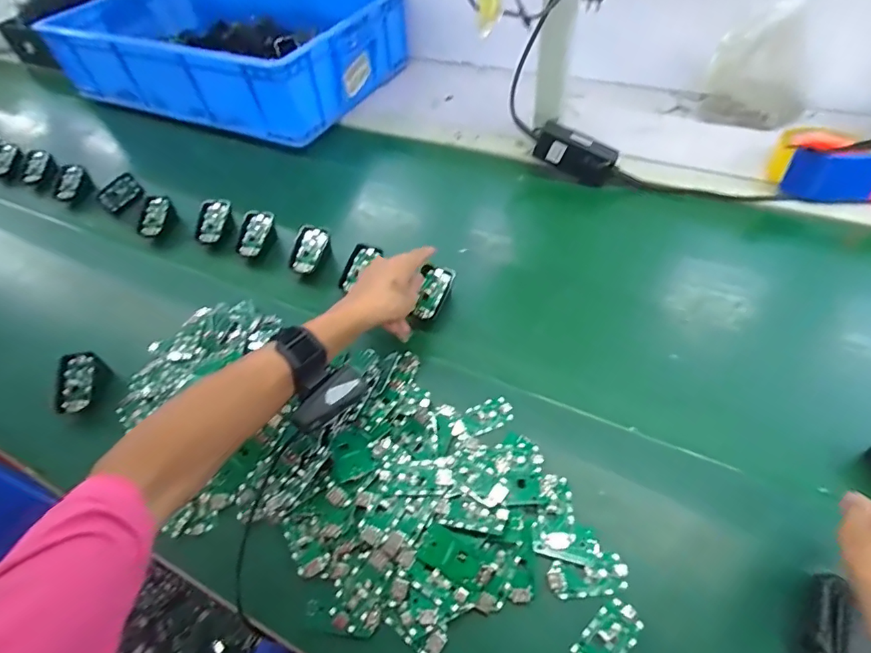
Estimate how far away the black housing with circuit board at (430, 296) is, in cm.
57.5
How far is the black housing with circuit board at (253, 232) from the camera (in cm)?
66.8
